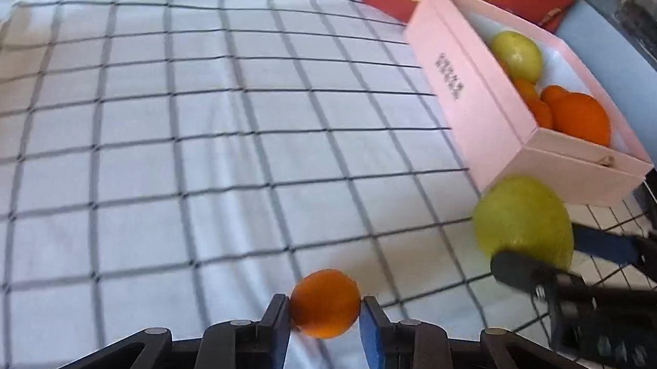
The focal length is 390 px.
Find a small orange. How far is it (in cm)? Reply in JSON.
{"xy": [324, 303], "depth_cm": 14.0}
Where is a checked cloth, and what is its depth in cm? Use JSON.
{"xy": [139, 140], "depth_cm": 20.0}
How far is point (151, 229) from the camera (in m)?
0.174
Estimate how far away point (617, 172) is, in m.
0.257
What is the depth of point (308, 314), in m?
0.140
